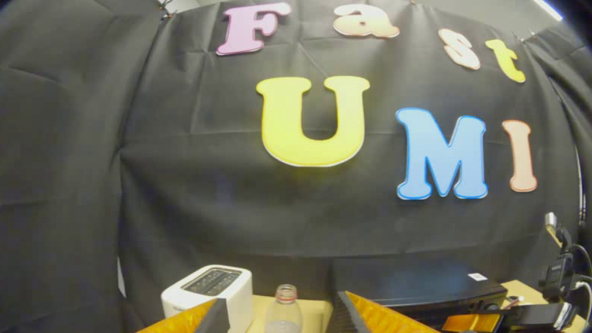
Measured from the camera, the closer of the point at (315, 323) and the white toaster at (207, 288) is the white toaster at (207, 288).
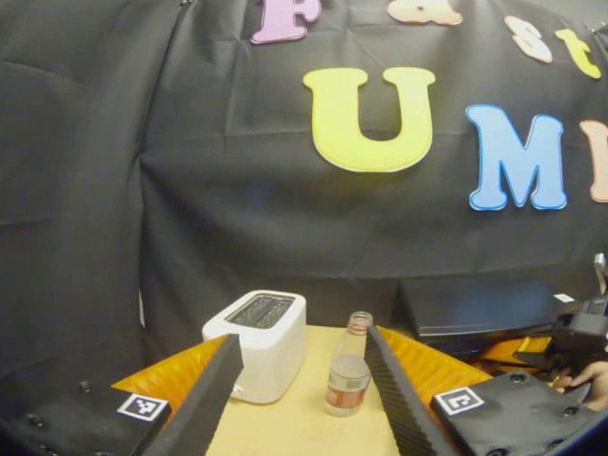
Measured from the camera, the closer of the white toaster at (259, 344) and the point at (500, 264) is the white toaster at (259, 344).
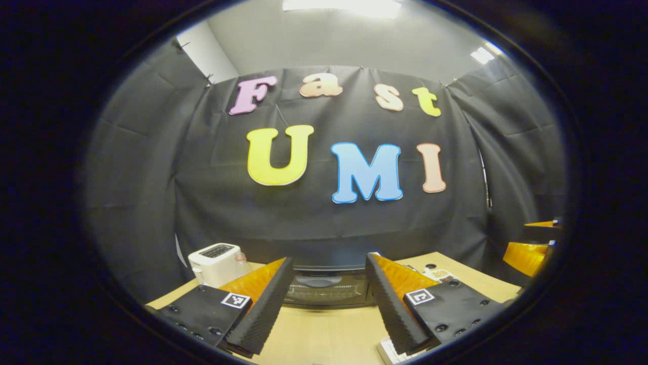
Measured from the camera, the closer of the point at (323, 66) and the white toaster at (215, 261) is the white toaster at (215, 261).
